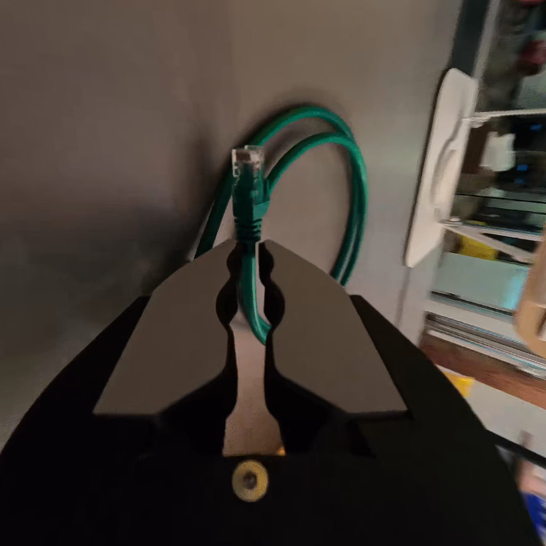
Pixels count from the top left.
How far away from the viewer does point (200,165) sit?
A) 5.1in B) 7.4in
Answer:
A) 5.1in
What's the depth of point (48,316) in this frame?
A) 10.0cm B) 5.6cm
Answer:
A) 10.0cm
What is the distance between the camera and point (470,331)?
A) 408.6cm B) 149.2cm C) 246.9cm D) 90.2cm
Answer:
A) 408.6cm
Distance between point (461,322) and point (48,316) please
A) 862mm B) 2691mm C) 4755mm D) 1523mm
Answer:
C) 4755mm
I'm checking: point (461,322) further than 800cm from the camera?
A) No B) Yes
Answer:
A) No
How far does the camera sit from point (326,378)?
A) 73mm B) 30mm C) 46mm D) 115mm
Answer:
A) 73mm
